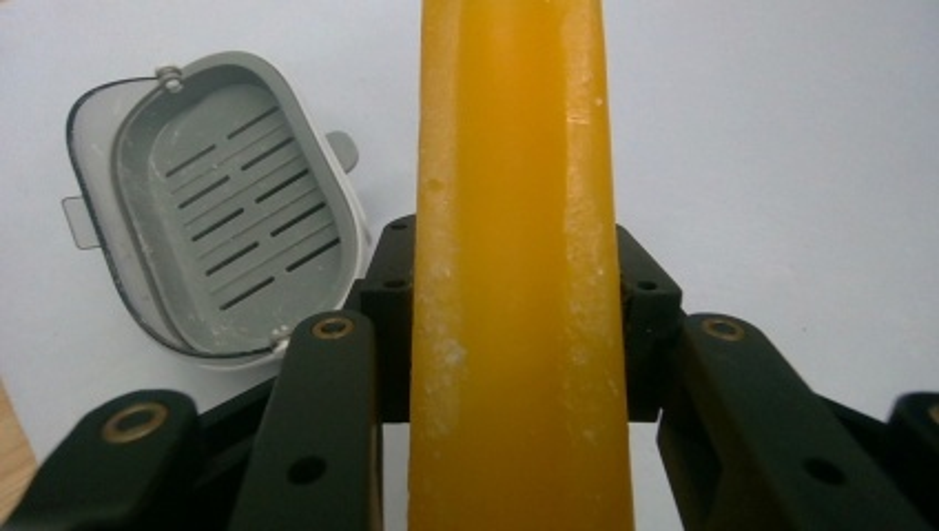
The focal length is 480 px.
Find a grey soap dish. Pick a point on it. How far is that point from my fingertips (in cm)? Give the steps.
Where the fingertips would meet: pixel (490, 244), depth ≈ 10.8 cm
Grey soap dish: pixel (222, 209), depth ≈ 19.8 cm
Forward = object depth - fingertip depth = 19.8 - 10.8 = 9.0 cm
Right of the fingertips ≈ -10.7 cm
Down from the fingertips ≈ -1.9 cm
Straight-line distance = √(forward² + right² + down²) = √(9.0² + (-10.7)² + (-1.9)²) = 14.1 cm
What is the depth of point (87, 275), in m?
0.215
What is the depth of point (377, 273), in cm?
8.9
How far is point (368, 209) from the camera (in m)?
0.236
